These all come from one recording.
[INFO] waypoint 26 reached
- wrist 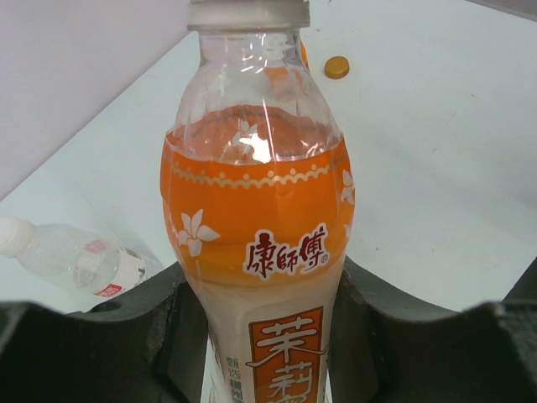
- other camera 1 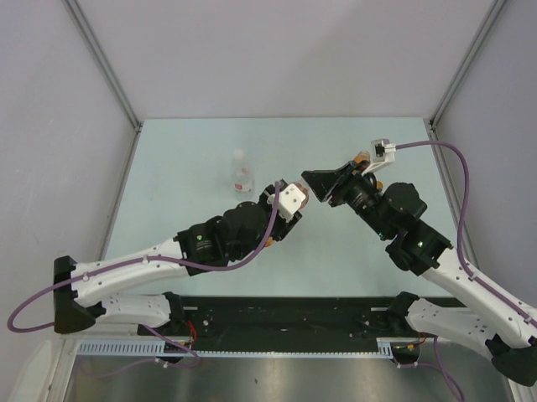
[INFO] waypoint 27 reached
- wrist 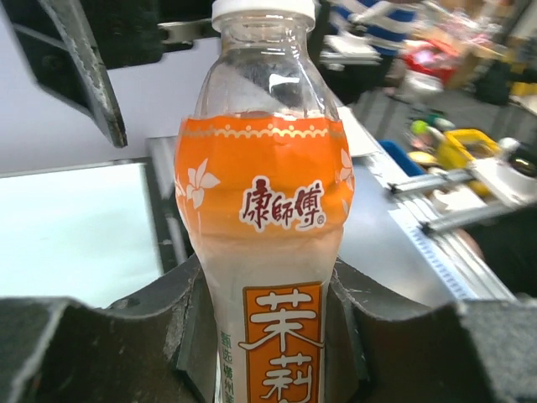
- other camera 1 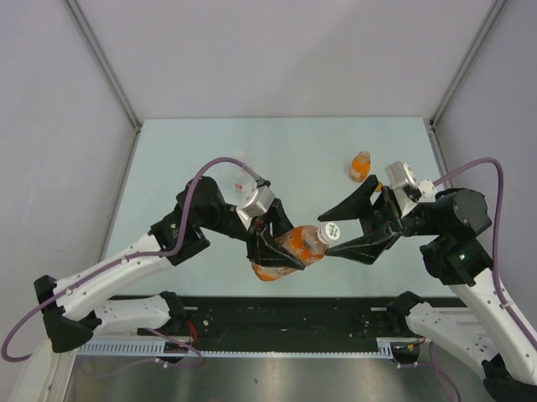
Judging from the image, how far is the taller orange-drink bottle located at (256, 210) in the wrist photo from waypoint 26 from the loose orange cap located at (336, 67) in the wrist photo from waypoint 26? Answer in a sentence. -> A string stretched from the taller orange-drink bottle located at (256, 210) in the wrist photo from waypoint 26 to the loose orange cap located at (336, 67) in the wrist photo from waypoint 26 would measure 0.52 m.
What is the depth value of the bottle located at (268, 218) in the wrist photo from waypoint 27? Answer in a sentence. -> The depth of the bottle located at (268, 218) in the wrist photo from waypoint 27 is 0.08 m.
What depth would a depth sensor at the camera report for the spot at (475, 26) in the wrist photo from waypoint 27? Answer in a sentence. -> The spot at (475, 26) in the wrist photo from waypoint 27 has a depth from the camera of 2.86 m.
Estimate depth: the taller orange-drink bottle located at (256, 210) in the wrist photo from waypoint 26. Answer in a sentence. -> The camera sees the taller orange-drink bottle located at (256, 210) in the wrist photo from waypoint 26 at a depth of 0.08 m.
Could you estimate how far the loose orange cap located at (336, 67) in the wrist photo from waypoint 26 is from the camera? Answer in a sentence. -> From where the picture was taken, the loose orange cap located at (336, 67) in the wrist photo from waypoint 26 is about 0.53 m away.
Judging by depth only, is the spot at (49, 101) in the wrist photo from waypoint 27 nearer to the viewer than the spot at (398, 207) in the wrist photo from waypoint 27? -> Yes
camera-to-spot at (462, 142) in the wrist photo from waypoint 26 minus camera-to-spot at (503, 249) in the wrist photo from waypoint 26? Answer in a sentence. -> Relative to the camera, the spot at (462, 142) in the wrist photo from waypoint 26 is deeper than the spot at (503, 249) in the wrist photo from waypoint 26 by 0.06 m.
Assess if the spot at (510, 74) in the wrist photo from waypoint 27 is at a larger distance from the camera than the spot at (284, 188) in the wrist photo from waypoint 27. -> Yes
